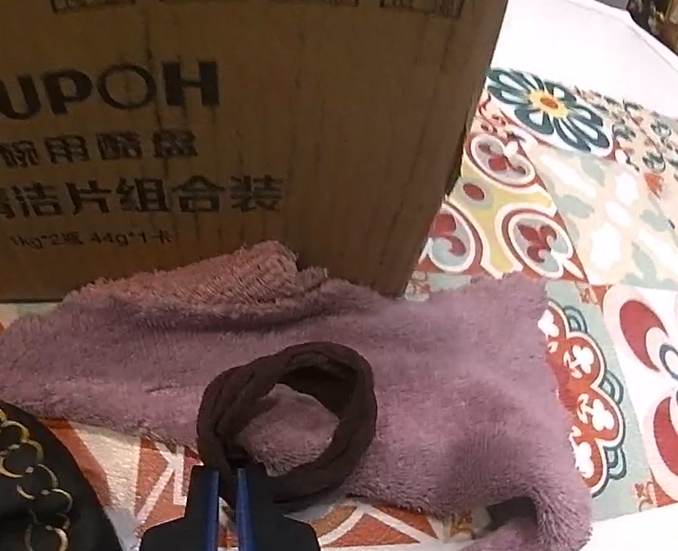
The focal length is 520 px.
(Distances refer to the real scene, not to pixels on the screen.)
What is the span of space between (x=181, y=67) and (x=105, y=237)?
2.47 inches

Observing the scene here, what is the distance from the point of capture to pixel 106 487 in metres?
0.128

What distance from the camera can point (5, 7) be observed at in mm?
78

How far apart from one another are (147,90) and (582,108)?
325mm

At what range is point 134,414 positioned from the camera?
0.135 m

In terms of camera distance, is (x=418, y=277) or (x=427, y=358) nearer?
(x=427, y=358)

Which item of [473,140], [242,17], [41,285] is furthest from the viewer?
[473,140]

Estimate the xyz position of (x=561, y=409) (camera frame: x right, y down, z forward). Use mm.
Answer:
(77, 42, 160)

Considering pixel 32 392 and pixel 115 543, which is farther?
pixel 32 392

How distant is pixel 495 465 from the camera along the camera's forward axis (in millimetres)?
129

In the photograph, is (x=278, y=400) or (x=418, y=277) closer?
(x=278, y=400)

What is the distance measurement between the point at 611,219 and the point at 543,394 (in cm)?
13.4

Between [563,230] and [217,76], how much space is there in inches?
7.43

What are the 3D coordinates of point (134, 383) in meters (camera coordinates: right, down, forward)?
(-0.060, 0.031, 0.140)

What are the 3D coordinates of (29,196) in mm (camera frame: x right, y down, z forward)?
(-82, -24, 121)

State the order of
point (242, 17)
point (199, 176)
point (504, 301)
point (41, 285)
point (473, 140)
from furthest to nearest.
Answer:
point (473, 140), point (504, 301), point (41, 285), point (199, 176), point (242, 17)

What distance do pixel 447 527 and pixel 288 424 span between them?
2.30 inches

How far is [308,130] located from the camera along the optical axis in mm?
119

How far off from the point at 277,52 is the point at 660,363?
0.199 m

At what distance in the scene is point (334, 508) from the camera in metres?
0.138

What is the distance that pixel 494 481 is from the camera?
0.127m

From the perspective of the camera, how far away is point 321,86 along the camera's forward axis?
0.109 m

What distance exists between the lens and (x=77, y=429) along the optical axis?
137 millimetres
